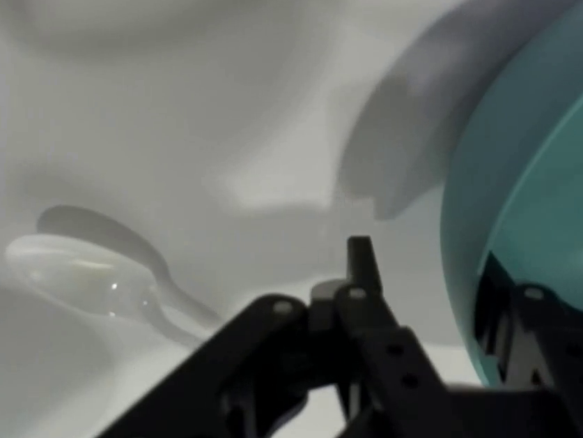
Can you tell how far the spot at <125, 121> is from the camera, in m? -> 0.157 m
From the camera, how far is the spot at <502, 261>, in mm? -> 209 mm
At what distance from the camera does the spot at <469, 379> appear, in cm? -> 25.4 cm
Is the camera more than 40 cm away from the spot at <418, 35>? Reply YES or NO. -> NO
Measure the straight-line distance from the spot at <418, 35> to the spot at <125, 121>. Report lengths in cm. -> 9.4 cm
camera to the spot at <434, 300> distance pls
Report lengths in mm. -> 221 mm
